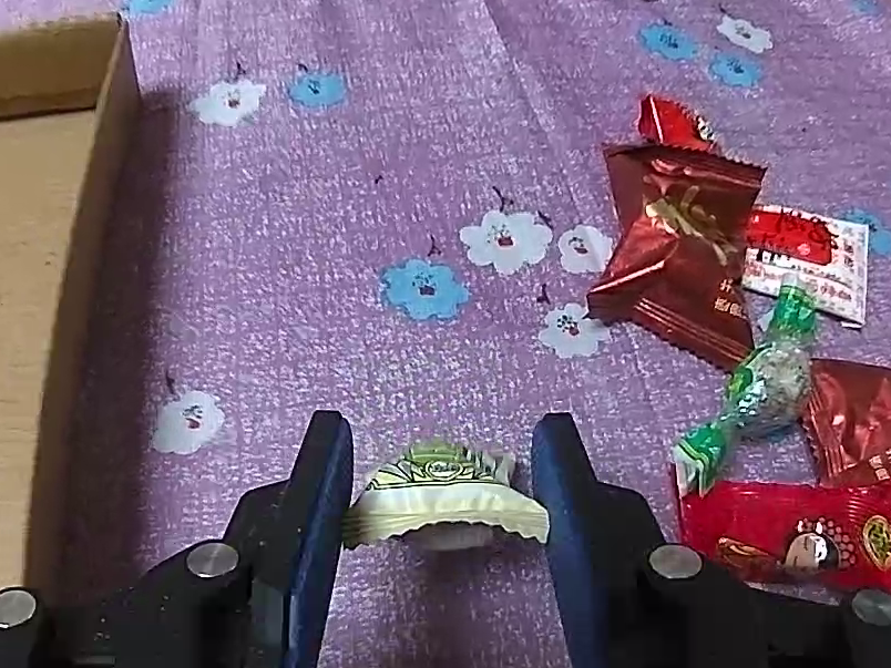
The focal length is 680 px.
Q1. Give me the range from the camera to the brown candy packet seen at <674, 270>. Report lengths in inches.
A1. Depth: 6.9 inches.

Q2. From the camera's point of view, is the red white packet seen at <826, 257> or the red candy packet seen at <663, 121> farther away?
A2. The red candy packet sits farther back.

